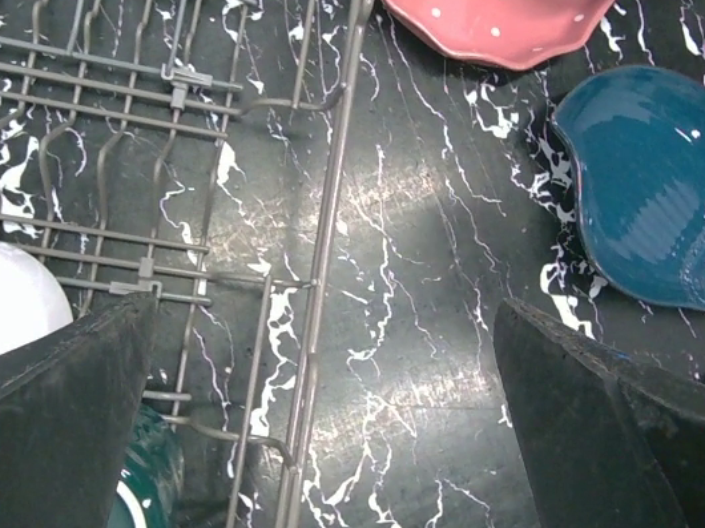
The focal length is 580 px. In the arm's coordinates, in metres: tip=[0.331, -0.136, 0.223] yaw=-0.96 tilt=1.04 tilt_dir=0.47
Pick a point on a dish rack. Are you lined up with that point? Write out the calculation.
Dish rack: pixel (29, 109)
Spot straight below the gripper: (251, 318)
Gap right in the image ≈ -0.132 m
Gap up in the image ≈ 0.120 m
Image right, in the arm's axes = (cos(yaw), sin(yaw)) = (cos(-0.96), sin(-0.96)) = (0.574, -0.819)
Image up, in the arm's axes = (-sin(yaw), cos(yaw)) = (0.819, 0.574)
Move = gap right × image right + gap up × image up = -0.132 × (0.574, -0.819) + 0.120 × (0.819, 0.574) = (0.023, 0.177) m
New position = tip + move = (0.331, -0.136) + (0.023, 0.177) = (0.354, 0.041) m
Distance to move = √(0.023² + 0.177²) = 0.178 m
Lined up (within 0.02 m)? 0.178 ≥ 0.02, so no
